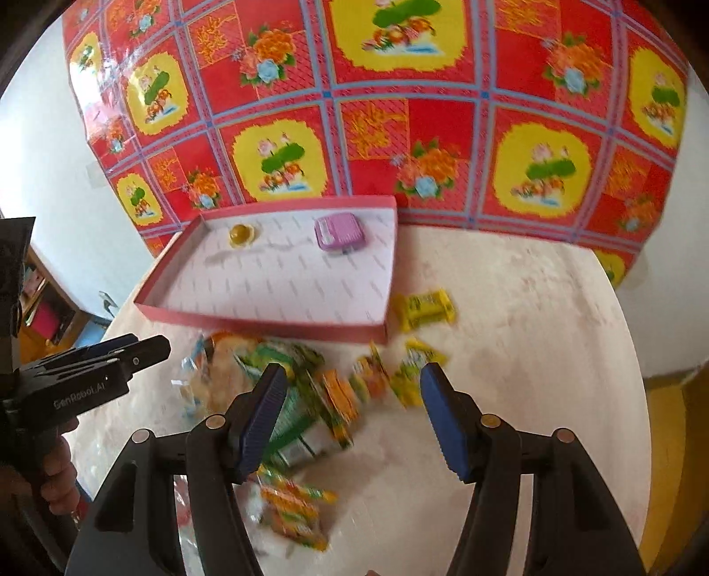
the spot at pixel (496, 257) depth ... 25.3cm
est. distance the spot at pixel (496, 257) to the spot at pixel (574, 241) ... 14.0cm
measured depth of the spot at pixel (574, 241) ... 26.2cm
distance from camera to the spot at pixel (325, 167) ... 27.4cm
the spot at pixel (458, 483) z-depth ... 13.3cm
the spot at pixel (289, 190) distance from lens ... 30.5cm
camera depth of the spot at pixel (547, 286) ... 21.8cm
